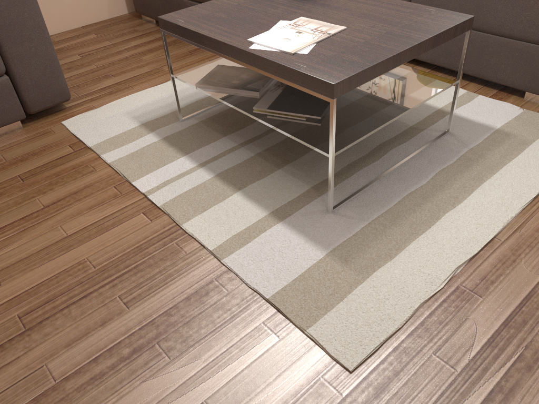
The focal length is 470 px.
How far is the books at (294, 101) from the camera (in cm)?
205.5
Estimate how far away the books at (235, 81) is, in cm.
226.6
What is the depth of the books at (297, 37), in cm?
187.8
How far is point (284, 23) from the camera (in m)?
1.88
